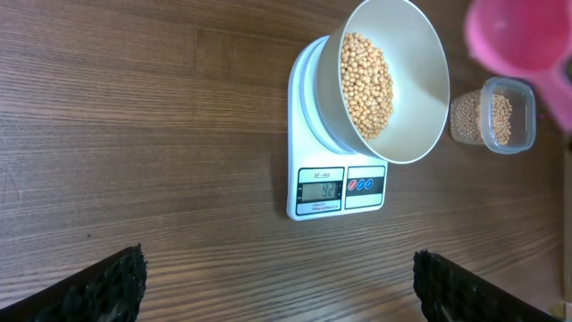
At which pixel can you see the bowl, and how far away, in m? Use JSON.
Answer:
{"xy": [419, 72], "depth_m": 0.345}

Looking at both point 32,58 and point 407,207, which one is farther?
point 407,207

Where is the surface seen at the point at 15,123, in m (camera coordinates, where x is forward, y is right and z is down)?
(0.221, -0.209, -0.029)

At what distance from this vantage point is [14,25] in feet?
0.724

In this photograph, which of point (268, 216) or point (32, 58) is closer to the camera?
point (32, 58)

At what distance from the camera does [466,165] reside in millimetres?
526

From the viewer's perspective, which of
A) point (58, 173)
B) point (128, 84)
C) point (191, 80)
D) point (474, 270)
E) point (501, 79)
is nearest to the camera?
point (58, 173)

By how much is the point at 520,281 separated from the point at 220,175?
28.47 inches

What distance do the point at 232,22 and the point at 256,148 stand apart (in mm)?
136

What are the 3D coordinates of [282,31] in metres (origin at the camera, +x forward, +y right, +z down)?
(0.336, -0.005, -0.151)

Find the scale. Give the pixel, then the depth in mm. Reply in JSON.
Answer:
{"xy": [304, 134], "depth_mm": 324}

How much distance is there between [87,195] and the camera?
0.244m

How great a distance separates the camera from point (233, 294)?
30.9 cm

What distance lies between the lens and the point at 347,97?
0.307 m

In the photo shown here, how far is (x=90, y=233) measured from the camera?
24.5 cm

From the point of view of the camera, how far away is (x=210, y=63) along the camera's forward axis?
0.295 meters

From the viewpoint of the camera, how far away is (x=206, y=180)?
294 mm

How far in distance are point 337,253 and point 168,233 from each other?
212 mm

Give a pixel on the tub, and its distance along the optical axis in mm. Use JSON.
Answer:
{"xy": [523, 117], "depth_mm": 517}

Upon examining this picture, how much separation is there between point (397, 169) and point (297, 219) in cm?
19.2
